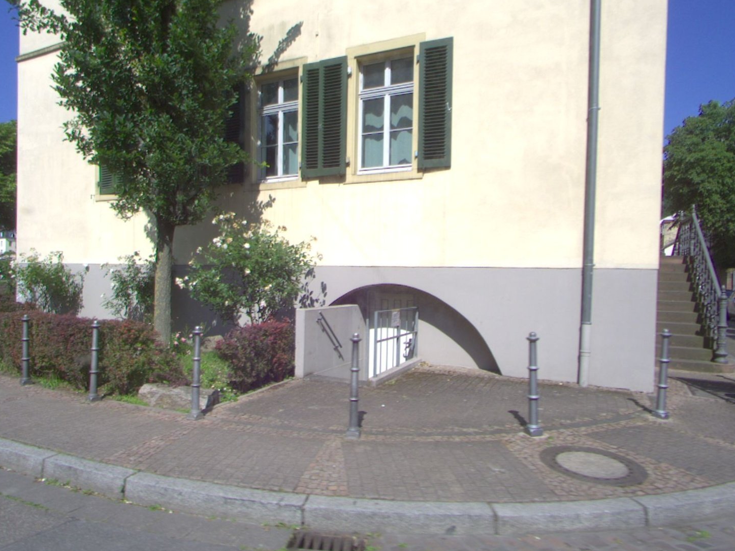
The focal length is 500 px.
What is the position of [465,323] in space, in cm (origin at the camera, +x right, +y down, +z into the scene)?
(150, 72, 782)

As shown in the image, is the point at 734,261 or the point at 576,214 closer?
the point at 576,214

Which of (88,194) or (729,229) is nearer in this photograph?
(88,194)

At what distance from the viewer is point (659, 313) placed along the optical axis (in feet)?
21.1

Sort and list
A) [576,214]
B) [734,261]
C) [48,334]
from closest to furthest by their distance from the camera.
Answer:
1. [48,334]
2. [576,214]
3. [734,261]

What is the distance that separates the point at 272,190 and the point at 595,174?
506cm

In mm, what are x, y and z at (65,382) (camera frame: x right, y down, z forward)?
(-4078, 1388, 6466)

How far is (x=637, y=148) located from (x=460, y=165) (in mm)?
2226

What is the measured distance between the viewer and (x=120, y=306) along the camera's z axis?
9518 mm

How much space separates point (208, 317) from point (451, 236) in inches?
191

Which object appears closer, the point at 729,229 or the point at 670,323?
the point at 670,323

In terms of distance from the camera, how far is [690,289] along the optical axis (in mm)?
10270

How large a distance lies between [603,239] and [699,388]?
8.21ft

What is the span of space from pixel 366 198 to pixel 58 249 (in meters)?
7.95

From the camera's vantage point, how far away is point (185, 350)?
25.6 feet

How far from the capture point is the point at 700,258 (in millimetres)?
10568

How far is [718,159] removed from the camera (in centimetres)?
4599

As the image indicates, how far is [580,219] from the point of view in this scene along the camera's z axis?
686 cm

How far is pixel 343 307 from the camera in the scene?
28.5 feet

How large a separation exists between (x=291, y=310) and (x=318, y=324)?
1586mm

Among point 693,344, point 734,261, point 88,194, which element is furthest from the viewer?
point 734,261

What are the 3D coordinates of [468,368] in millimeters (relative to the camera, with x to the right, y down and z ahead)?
(1547, 1386, 7811)

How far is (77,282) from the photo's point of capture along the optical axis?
10932mm
